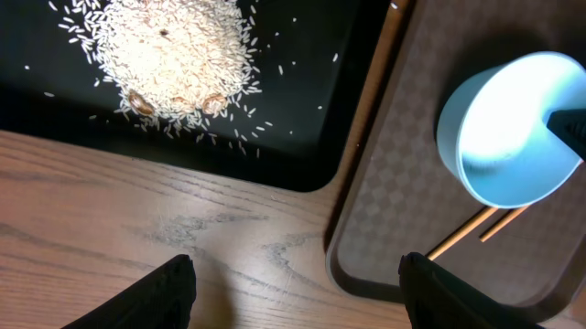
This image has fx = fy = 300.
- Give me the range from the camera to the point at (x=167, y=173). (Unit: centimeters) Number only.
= 24.8
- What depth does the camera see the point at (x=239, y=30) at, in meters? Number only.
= 0.221
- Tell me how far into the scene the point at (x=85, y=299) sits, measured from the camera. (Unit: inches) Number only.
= 10.6
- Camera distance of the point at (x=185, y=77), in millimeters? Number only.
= 225
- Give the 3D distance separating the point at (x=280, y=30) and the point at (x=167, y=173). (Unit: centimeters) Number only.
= 14.7
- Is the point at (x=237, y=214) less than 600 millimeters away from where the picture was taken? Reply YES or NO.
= YES
